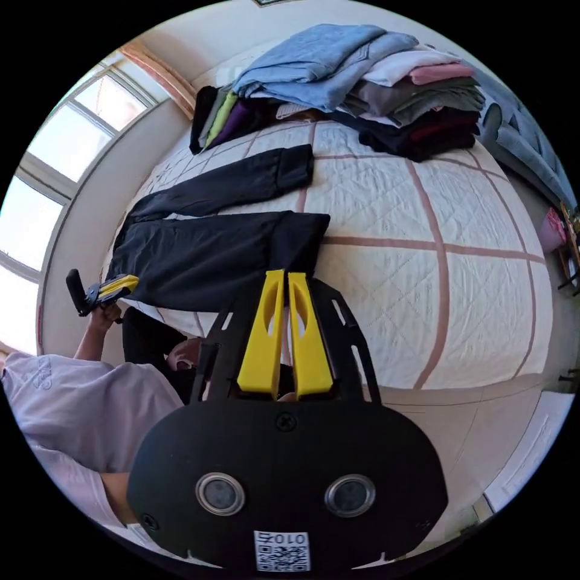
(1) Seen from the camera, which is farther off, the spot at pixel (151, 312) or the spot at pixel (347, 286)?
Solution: the spot at pixel (151, 312)
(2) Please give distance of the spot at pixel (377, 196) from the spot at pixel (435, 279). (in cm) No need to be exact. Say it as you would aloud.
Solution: fourteen centimetres
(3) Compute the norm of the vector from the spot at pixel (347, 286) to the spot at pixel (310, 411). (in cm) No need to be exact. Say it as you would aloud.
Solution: fifteen centimetres
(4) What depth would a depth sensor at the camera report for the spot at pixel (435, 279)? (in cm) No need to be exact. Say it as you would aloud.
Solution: fourteen centimetres
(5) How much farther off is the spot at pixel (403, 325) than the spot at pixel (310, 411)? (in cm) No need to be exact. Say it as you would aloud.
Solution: ten centimetres
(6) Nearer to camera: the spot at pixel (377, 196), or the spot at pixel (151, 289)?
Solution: the spot at pixel (377, 196)
